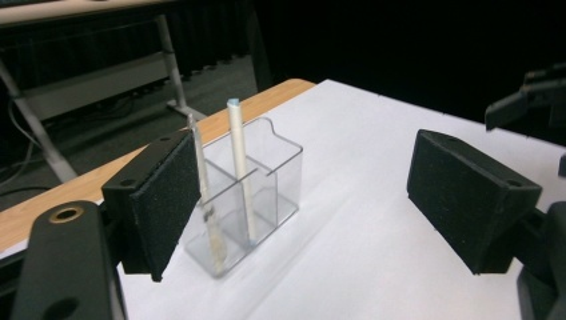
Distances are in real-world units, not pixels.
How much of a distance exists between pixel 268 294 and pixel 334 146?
254 millimetres

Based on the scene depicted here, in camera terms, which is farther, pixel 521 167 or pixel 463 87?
pixel 463 87

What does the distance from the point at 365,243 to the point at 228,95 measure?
1.946 meters

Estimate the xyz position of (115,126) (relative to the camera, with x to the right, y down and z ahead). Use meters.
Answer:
(-1.039, -0.213, 1.787)

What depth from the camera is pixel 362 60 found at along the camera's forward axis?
902 millimetres

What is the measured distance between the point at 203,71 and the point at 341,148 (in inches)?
92.03

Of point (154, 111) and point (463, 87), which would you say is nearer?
point (463, 87)

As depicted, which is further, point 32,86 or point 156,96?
point 156,96

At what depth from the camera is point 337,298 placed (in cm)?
26.0

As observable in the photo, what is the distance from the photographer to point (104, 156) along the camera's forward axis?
1.535 m

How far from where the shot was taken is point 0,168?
1491 mm

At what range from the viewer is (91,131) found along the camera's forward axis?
1743 millimetres

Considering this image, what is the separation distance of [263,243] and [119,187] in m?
0.254

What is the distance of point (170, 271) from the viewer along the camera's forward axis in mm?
283

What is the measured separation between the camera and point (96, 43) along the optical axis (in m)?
1.693

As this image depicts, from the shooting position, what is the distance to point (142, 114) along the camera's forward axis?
1909mm

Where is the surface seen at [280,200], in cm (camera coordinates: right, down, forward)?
(-0.2, 4.2, 30.0)
